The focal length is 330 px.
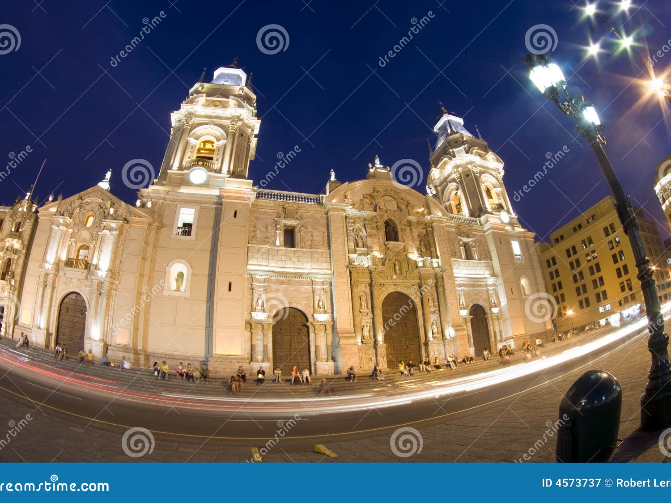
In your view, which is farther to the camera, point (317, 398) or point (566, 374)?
point (317, 398)

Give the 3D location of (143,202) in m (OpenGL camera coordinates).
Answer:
(-13.02, 3.33, -22.81)

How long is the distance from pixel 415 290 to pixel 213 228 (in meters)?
14.8

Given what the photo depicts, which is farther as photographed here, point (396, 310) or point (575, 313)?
point (575, 313)

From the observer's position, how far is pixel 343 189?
2554 centimetres

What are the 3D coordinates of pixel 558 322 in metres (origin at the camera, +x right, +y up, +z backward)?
(29.52, -9.36, -43.75)

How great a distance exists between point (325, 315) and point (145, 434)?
15007 mm

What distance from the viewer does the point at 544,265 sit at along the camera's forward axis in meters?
45.8

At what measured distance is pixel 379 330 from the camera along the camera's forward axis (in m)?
22.2

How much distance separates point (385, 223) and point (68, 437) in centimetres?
2317

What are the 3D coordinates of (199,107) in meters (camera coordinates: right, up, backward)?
(-10.96, 11.55, -27.01)

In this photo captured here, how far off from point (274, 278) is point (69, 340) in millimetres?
11500

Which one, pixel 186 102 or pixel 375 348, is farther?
pixel 186 102

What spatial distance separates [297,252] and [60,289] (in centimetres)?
1374

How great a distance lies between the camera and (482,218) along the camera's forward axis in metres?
29.9

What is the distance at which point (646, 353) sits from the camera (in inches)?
375

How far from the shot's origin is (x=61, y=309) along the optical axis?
19.1m

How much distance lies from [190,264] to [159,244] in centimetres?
236

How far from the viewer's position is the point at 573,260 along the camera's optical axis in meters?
41.4

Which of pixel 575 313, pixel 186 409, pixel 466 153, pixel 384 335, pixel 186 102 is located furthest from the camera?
pixel 575 313

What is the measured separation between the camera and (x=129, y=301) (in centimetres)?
1883

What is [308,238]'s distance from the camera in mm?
23810

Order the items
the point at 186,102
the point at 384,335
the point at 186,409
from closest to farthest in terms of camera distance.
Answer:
the point at 186,409 → the point at 384,335 → the point at 186,102
